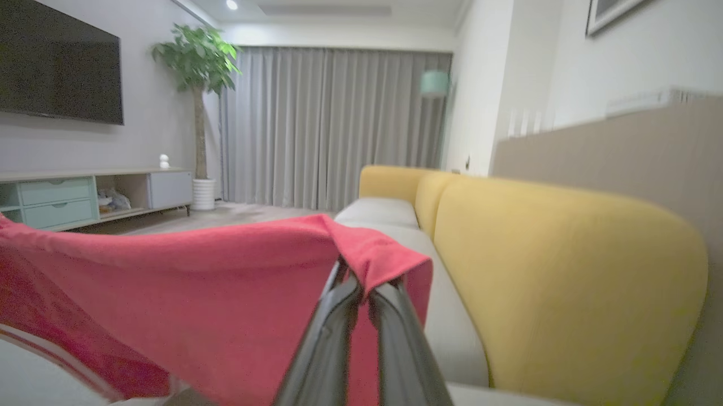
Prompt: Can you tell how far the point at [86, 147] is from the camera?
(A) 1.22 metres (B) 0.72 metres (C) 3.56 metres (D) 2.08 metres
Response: (D) 2.08 metres

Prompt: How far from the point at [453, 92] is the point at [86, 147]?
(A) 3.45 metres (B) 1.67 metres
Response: (A) 3.45 metres

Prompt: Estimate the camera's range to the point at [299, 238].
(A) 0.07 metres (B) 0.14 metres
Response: (B) 0.14 metres

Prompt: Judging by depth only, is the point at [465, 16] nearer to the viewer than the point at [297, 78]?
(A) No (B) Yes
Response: (B) Yes

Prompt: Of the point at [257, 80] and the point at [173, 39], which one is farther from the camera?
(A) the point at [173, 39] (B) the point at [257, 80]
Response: (B) the point at [257, 80]

